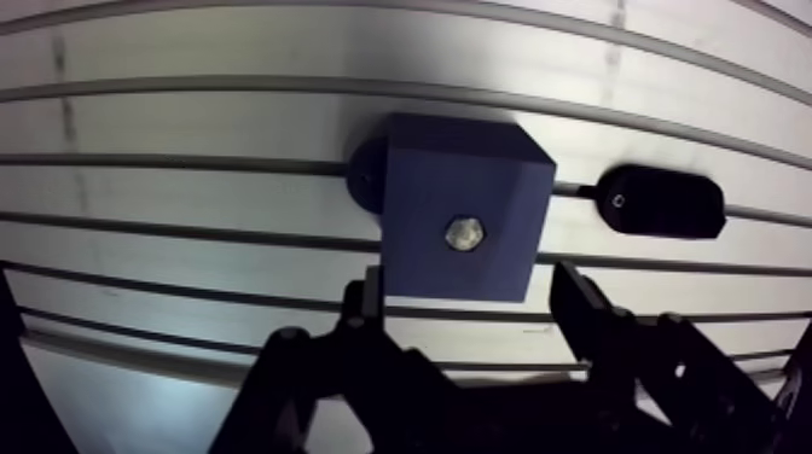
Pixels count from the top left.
Should the robot plan a wider path for the small shiny bolt at (463,232) than for the blue block at (469,168)?
no
A slot cut to match the width of the small shiny bolt at (463,232) is used for the blue block at (469,168). Is the slot too narrow or too wide for it?
too narrow
